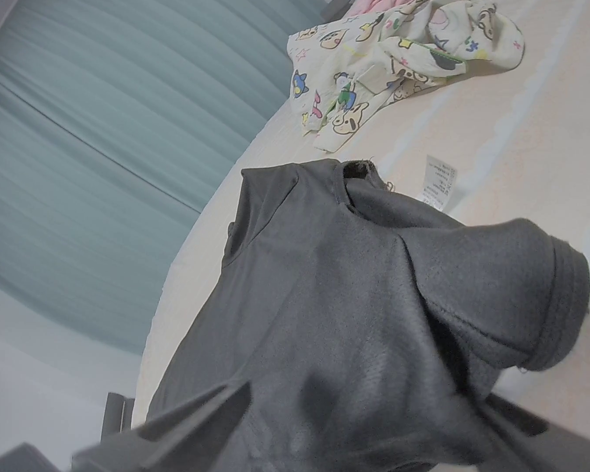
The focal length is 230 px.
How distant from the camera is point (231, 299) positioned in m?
0.252

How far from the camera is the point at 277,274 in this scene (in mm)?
204

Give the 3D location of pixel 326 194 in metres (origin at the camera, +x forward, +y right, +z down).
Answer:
(0.211, 0.029, -0.039)

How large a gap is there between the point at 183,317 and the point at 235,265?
247 mm

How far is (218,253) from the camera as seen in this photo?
1.433 ft

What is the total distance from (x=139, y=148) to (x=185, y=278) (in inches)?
48.75

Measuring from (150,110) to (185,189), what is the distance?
1.876ft

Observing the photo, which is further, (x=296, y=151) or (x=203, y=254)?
(x=203, y=254)

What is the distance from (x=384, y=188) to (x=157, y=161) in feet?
5.493

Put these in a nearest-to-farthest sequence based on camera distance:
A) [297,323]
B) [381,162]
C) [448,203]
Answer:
1. [448,203]
2. [297,323]
3. [381,162]

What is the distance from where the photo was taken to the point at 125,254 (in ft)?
5.223

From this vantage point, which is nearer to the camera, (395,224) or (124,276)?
(395,224)

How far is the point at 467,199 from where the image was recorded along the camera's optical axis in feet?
0.333

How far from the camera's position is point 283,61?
1.358 metres

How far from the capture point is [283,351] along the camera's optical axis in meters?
0.145

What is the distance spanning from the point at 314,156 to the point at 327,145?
0.050 m

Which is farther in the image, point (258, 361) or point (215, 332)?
point (215, 332)

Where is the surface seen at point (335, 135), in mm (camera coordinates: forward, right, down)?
(256, 45, -119)

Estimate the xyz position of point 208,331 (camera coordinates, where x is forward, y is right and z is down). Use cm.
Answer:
(26.1, -11.0, 11.4)

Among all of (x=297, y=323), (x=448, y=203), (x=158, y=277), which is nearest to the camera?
(x=448, y=203)

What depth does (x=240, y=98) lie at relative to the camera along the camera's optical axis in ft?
4.587

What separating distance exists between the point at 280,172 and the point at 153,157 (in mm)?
1502

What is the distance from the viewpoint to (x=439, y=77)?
168 mm
